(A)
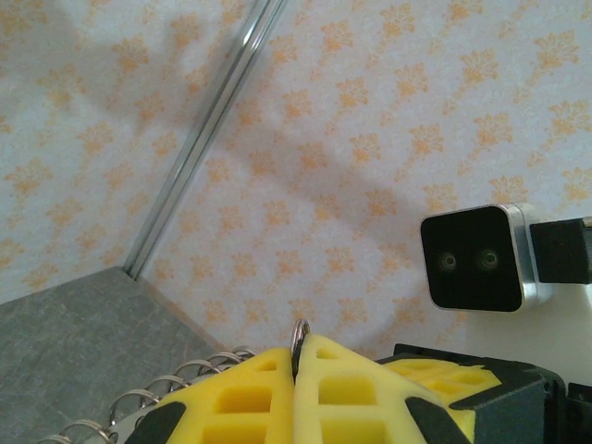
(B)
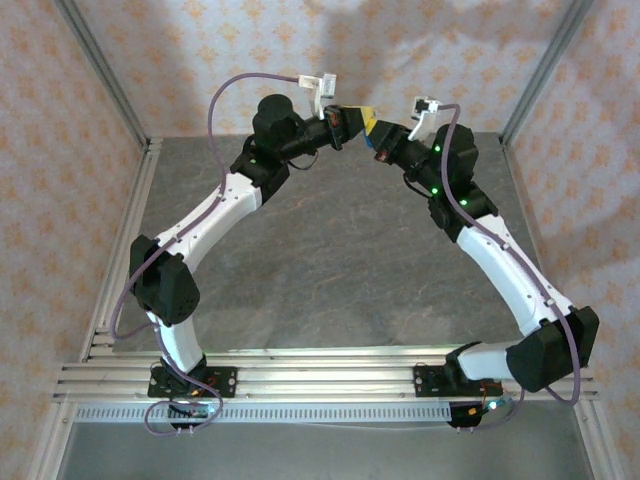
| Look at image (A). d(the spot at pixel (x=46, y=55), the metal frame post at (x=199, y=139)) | 12.2 inches |
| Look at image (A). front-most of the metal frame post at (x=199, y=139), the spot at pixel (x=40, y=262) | the spot at pixel (x=40, y=262) |
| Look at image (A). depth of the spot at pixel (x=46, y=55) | 14.9 inches |
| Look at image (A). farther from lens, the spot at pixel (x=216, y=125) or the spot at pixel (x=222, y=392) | the spot at pixel (x=216, y=125) |
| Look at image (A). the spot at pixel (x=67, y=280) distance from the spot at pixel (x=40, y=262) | 3.7 inches |
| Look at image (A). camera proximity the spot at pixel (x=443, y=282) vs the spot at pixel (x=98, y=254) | the spot at pixel (x=443, y=282) |
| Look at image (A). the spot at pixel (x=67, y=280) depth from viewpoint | 25.1 inches |
